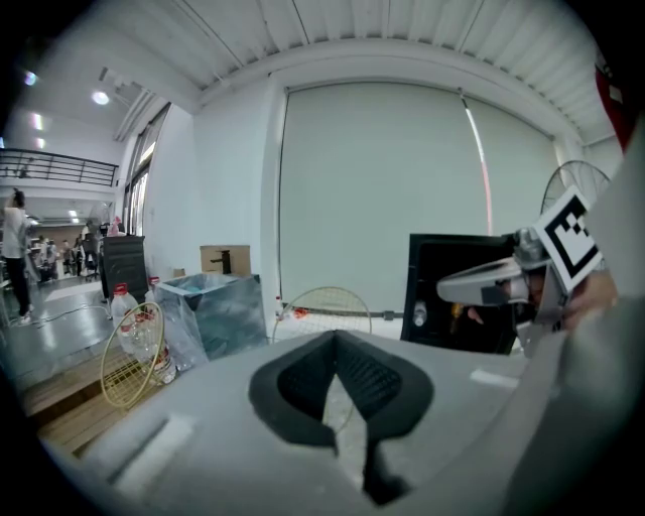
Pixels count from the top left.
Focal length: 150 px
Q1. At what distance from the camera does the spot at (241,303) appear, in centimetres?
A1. Roughly 81.3 centimetres from the viewpoint.

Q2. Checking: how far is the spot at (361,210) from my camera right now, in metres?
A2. 1.058 metres or so.

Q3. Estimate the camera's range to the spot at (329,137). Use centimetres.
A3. 103.3 centimetres, roughly.

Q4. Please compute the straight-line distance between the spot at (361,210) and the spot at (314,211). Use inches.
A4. Close to 13.6 inches.

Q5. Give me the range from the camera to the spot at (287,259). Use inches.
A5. Somewhere near 47.4 inches.

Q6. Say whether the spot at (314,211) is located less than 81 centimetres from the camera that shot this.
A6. no

